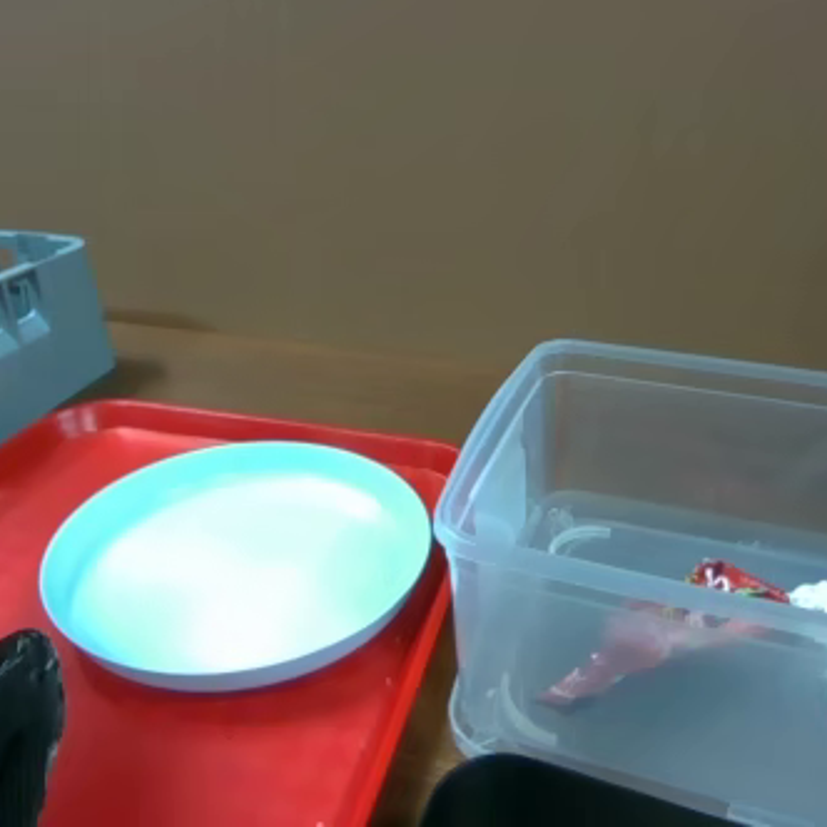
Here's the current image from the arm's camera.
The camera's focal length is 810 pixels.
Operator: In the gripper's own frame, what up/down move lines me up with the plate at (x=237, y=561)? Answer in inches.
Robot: down 7.1
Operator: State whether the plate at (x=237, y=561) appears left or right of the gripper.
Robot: left
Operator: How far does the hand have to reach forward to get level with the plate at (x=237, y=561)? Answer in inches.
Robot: 10.0
